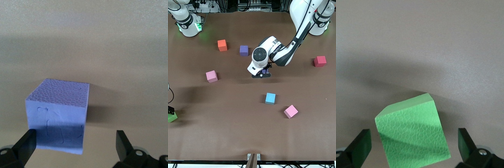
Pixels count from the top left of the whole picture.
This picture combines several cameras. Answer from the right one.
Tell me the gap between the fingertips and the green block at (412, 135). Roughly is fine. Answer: Around 3 centimetres
